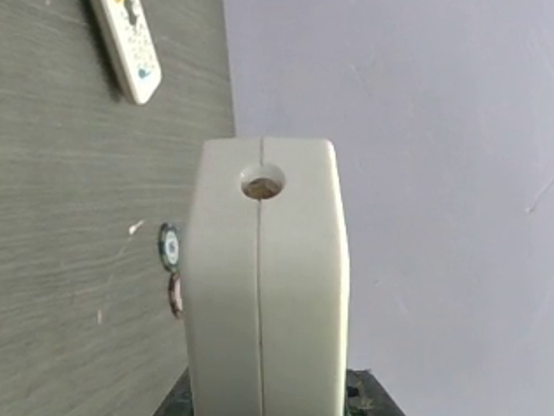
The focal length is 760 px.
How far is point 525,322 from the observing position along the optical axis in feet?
2.62

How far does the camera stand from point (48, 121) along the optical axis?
0.45 metres

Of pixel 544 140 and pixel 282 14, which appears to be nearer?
pixel 544 140

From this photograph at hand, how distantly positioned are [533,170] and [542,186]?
1.9 cm

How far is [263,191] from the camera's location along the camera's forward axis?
0.320ft

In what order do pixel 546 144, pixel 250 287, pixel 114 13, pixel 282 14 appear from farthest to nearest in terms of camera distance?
pixel 282 14 > pixel 546 144 > pixel 114 13 > pixel 250 287

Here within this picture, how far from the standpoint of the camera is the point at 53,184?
0.45 metres

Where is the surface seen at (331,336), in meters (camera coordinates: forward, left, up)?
(0.087, -0.006, -0.015)

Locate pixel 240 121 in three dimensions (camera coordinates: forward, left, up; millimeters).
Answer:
(863, 40, 95)

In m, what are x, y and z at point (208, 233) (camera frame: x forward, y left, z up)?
(0.086, 0.008, -0.003)

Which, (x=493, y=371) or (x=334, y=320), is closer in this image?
(x=334, y=320)

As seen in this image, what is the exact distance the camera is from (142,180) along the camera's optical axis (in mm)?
579

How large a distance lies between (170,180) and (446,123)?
33.3cm

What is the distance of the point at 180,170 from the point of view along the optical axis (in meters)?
0.66

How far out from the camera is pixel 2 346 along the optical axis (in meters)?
0.38

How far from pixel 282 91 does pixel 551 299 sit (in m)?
0.37

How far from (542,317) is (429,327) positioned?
12.1cm

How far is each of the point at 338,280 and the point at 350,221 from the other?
0.76 m

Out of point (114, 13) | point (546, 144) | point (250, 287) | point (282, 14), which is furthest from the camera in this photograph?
point (282, 14)

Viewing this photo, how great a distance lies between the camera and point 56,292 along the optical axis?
0.44m

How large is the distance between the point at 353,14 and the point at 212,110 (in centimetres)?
20.0

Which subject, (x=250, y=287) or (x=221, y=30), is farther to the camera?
(x=221, y=30)

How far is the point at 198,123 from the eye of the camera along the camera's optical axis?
2.358 ft
